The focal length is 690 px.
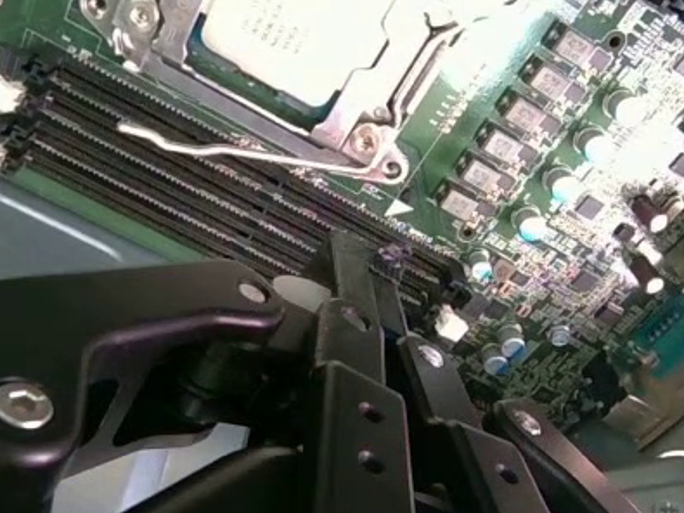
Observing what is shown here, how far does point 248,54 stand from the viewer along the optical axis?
18.5cm

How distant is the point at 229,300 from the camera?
104 millimetres

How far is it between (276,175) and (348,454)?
0.137 m

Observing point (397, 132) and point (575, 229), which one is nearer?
point (397, 132)

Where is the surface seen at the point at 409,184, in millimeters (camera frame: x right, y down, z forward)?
(20, -21, 212)

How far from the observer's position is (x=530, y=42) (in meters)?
0.193

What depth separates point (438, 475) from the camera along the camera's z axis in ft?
0.320

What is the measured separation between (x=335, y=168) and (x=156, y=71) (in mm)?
58

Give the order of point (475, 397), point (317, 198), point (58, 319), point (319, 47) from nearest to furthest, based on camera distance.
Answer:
point (58, 319), point (319, 47), point (317, 198), point (475, 397)

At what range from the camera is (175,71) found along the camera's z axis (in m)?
0.194

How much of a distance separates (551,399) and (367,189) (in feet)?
0.352

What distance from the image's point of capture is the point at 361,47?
0.611ft

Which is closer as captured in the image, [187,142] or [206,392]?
[206,392]

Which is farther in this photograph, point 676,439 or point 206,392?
point 676,439

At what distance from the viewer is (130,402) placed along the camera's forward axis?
0.094 meters

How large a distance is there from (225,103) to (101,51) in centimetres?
3.7

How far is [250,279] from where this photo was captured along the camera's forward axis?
0.113 m

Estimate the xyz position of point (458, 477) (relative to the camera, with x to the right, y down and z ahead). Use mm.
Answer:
(16, 30, 93)

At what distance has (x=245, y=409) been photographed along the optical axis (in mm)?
108

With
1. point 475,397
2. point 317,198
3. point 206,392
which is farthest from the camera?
point 475,397

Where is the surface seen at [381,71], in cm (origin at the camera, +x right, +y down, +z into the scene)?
(1.0, -4.9, 19.0)

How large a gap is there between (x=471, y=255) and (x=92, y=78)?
125mm

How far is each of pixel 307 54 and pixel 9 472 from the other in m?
0.146
